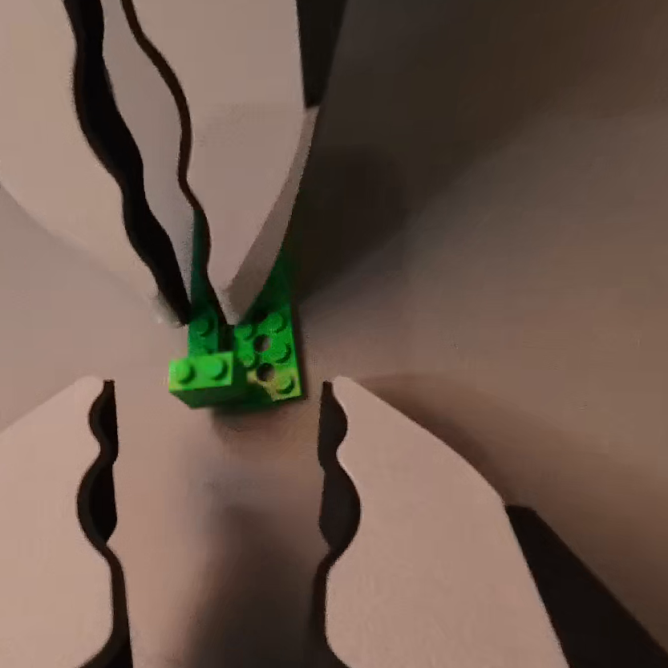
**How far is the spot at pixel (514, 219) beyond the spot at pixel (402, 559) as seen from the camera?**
Around 8.3 centimetres deeper.

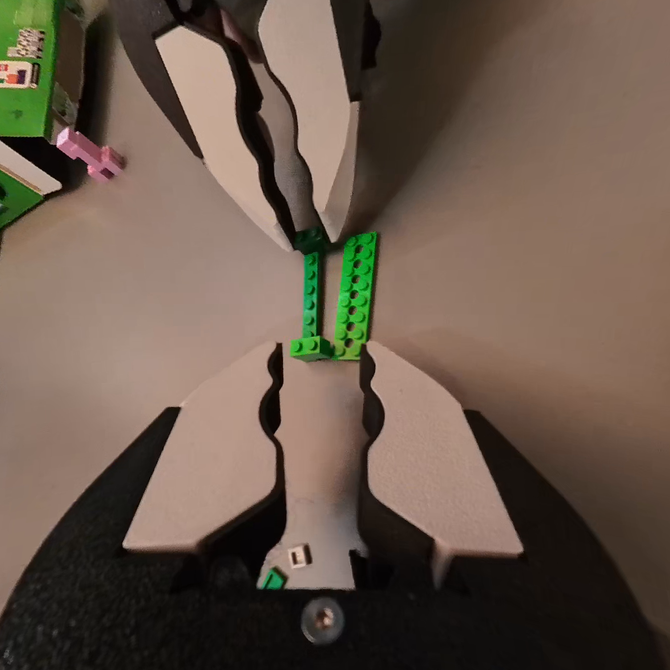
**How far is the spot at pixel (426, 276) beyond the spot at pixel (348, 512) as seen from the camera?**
Around 2.3 centimetres deeper.

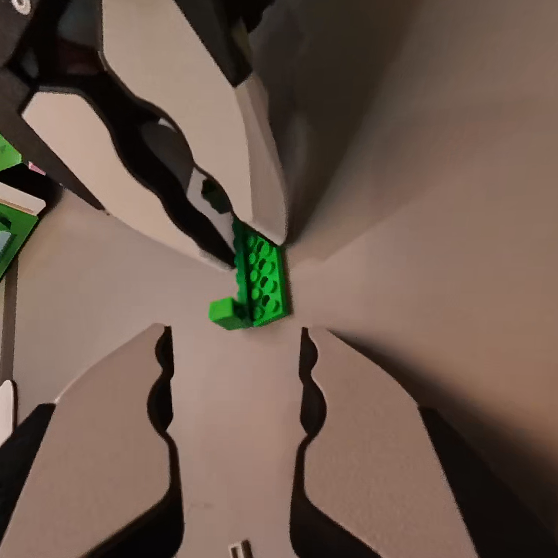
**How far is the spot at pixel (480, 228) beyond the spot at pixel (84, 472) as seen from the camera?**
Around 5.6 centimetres deeper.

